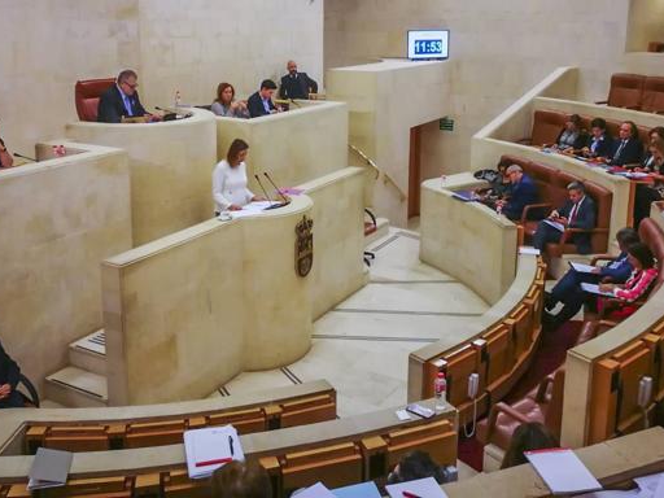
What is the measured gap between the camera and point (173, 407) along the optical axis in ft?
14.6

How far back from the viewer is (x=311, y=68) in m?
13.7

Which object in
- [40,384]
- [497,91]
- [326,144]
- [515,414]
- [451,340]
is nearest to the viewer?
[515,414]

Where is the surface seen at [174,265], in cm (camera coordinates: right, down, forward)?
(-120, 12, 634)

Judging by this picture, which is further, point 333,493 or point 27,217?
point 27,217

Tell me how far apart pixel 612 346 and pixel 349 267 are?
5.13 meters

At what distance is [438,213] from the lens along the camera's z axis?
10042mm

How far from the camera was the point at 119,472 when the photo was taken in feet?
11.1

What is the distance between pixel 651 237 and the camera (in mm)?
6954

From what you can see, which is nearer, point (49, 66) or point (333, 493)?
point (333, 493)

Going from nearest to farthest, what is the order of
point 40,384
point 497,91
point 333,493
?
point 333,493 → point 40,384 → point 497,91

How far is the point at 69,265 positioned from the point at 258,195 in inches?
123

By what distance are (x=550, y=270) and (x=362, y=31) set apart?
8667 mm

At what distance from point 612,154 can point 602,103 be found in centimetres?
358

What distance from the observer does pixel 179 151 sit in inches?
325

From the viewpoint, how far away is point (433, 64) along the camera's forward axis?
1446 cm

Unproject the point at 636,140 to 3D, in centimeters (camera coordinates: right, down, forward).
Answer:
(348, -124, 942)

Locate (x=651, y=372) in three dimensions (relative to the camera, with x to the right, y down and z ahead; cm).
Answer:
(176, 68, 454)

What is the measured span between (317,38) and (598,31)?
4563mm

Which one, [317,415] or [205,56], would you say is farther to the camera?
[205,56]

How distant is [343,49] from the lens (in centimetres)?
1625

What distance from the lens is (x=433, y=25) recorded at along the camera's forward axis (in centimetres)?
1505

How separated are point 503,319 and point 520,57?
9286 mm
